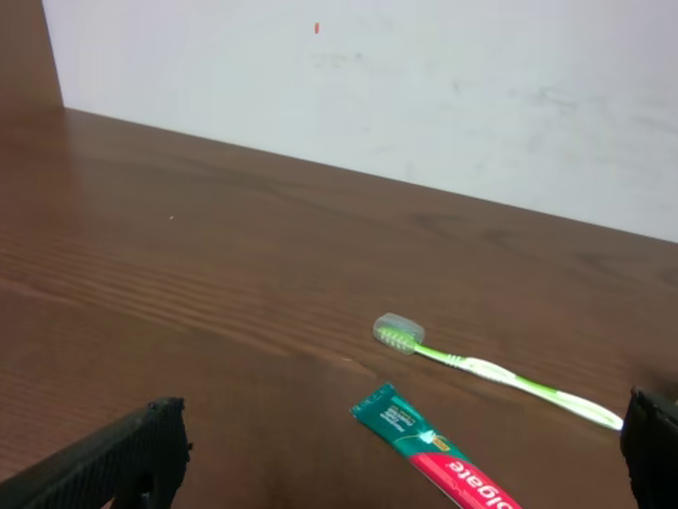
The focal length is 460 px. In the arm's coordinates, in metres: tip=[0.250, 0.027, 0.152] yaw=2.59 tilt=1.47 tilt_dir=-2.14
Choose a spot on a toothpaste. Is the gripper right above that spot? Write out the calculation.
Toothpaste: at (384, 412)
Going straight down, the gripper lands: below the picture
Error right in the picture ≈ 0.025 m
Error up in the picture ≈ 0.131 m
Picture right, in the arm's axes = (cos(yaw), sin(yaw)) = (cos(2.59), sin(2.59)) = (-0.852, 0.524)
Picture up, in the arm's axes = (-sin(yaw), cos(yaw)) = (-0.524, -0.852)
Move = error right × picture right + error up × picture up = 0.025 × (-0.852, 0.524) + 0.131 × (-0.524, -0.852) = (-0.090, -0.099) m
New position = tip + move = (0.250, 0.027) + (-0.090, -0.099) = (0.160, -0.072) m
Distance to move = √((-0.090)² + (-0.099)²) = 0.134 m
Lined up (within 0.02 m)? 0.134 ≥ 0.02, so no
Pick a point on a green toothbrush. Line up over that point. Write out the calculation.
Green toothbrush: at (397, 331)
Going straight down, the gripper lands: below the picture
Error right in the picture ≈ 0.033 m
Error up in the picture ≈ 0.207 m
Picture right, in the arm's axes = (cos(yaw), sin(yaw)) = (cos(2.59), sin(2.59)) = (-0.852, 0.524)
Picture up, in the arm's axes = (-sin(yaw), cos(yaw)) = (-0.524, -0.852)
Move = error right × picture right + error up × picture up = 0.033 × (-0.852, 0.524) + 0.207 × (-0.524, -0.852) = (-0.137, -0.159) m
New position = tip + move = (0.250, 0.027) + (-0.137, -0.159) = (0.113, -0.132) m
Distance to move = √((-0.137)² + (-0.159)²) = 0.210 m
Lined up before moving (within 0.02 m)? 0.210 ≥ 0.02, so no
